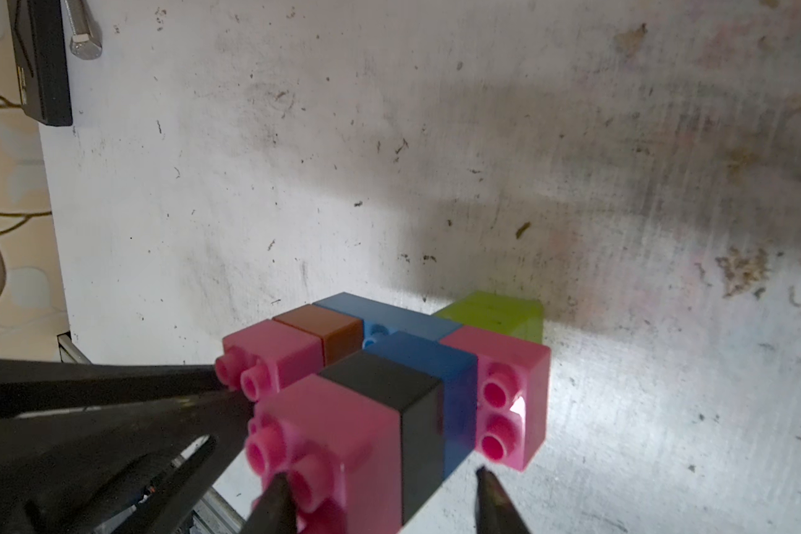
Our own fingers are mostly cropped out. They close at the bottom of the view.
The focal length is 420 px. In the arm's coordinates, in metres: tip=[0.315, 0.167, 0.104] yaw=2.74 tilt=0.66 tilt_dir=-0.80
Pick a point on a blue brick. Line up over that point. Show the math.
Blue brick: at (421, 354)
Going straight down, the gripper lands at: (391, 498)
Offset right in the picture ≈ -0.016 m, after correcting for the viewing angle (in raw pixels, the point is right of the landing spot)
Offset up in the picture ≈ 0.014 m
Picture right, in the arm's axes = (cos(yaw), sin(yaw)) = (cos(2.74), sin(2.74)) = (-0.920, 0.391)
Picture up, in the arm's axes = (-sin(yaw), cos(yaw)) = (-0.391, -0.920)
Move = offset right × picture right + offset up × picture up = -0.016 × (-0.920, 0.391) + 0.014 × (-0.391, -0.920) = (0.009, -0.019) m
Goal = tip + move = (0.315, 0.167) + (0.009, -0.019) = (0.324, 0.148) m
Distance to move = √(0.009² + (-0.019)²) = 0.021 m
Already lined up (within 0.02 m)? 0.021 ≥ 0.02, so no
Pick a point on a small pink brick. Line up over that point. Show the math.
Small pink brick: at (273, 354)
Going straight down, the gripper lands at: (391, 498)
Offset right in the picture ≈ -0.060 m
Offset up in the picture ≈ 0.010 m
Picture right, in the arm's axes = (cos(yaw), sin(yaw)) = (cos(2.74), sin(2.74)) = (-0.920, 0.391)
Picture up, in the arm's axes = (-sin(yaw), cos(yaw)) = (-0.391, -0.920)
Move = offset right × picture right + offset up × picture up = -0.060 × (-0.920, 0.391) + 0.010 × (-0.391, -0.920) = (0.051, -0.033) m
Goal = tip + move = (0.315, 0.167) + (0.051, -0.033) = (0.366, 0.134) m
Distance to move = √(0.051² + (-0.033)²) = 0.061 m
Already lined up (within 0.02 m)? 0.061 ≥ 0.02, so no
